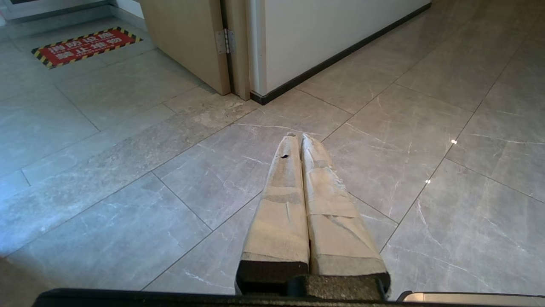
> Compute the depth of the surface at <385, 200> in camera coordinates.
around 0.94 m
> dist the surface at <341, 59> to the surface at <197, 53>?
around 0.87 m
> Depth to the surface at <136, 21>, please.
around 2.19 m
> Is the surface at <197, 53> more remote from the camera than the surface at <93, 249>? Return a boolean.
true
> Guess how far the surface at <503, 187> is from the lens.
around 0.97 m
